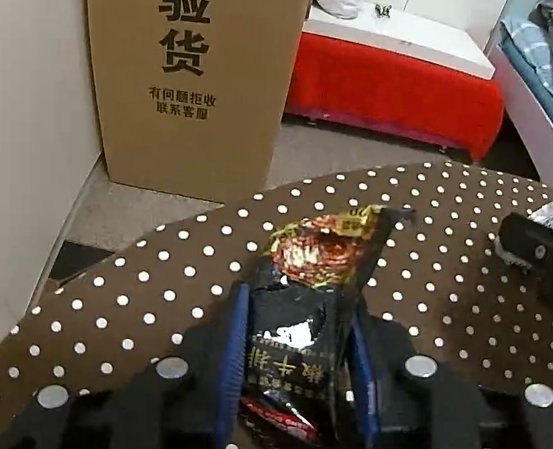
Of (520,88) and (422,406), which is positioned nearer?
(422,406)

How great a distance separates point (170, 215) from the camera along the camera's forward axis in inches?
40.60

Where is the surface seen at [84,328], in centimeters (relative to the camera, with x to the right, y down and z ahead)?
(-6.7, 3.8, 12.5)

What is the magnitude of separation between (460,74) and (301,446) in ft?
4.145

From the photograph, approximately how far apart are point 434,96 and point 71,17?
1.045 m

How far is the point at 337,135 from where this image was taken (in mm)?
1318

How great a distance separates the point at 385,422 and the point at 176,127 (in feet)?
2.945

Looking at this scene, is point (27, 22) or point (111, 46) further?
point (111, 46)

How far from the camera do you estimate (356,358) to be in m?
0.088

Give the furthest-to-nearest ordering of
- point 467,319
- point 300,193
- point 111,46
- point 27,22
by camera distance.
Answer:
point 111,46 > point 27,22 > point 300,193 > point 467,319

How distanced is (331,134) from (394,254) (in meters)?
1.195

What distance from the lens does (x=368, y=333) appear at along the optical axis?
9.3cm

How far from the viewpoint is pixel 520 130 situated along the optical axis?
109.3 cm

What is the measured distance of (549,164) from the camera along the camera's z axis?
0.937 meters

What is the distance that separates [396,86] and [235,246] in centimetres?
113.1

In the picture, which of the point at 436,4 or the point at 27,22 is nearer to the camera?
the point at 27,22

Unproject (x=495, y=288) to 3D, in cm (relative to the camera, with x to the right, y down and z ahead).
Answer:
(10.0, 3.2, 16.2)

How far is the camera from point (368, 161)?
1261 mm

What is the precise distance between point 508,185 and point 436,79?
1040 millimetres

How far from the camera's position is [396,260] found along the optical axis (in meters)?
0.165

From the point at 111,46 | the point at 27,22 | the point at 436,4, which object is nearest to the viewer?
the point at 27,22

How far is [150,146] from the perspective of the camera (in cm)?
94.2

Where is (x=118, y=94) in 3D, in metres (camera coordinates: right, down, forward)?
(-0.365, -0.291, 0.825)
